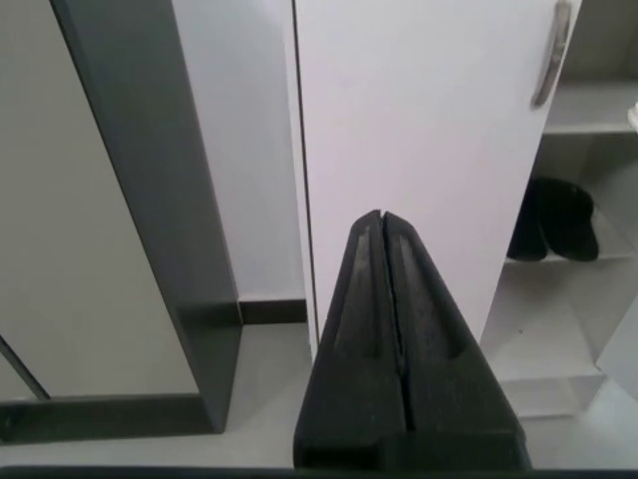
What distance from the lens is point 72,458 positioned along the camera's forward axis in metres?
0.806

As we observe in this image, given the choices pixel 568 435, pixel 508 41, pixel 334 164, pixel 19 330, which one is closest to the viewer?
pixel 508 41

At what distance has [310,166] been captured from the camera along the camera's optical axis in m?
0.455

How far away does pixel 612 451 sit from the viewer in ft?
2.498

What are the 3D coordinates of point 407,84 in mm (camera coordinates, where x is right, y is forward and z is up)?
(81, 402, 142)

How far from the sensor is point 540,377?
2.371ft

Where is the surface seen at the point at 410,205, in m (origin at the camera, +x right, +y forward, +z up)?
(0.102, 0.489, 0.038)

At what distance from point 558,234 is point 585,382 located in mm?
303

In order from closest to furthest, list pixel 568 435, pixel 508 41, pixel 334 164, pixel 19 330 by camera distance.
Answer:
1. pixel 508 41
2. pixel 334 164
3. pixel 19 330
4. pixel 568 435

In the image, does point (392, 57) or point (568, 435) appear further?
point (568, 435)

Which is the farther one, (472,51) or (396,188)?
(396,188)

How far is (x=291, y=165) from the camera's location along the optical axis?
0.764m

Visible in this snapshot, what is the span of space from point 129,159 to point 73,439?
2.081ft

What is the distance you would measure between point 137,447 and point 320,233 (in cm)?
60.3

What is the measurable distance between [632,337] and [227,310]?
2.303 feet

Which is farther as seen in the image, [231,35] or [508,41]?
[231,35]

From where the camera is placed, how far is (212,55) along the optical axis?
658 millimetres

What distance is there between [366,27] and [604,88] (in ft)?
1.331

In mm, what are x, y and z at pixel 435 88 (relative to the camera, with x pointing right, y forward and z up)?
(108, 404, 140)

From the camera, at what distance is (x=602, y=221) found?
69.0cm

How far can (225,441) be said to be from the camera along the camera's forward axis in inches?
32.61

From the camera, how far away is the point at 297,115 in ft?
1.366

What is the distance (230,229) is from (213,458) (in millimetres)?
417
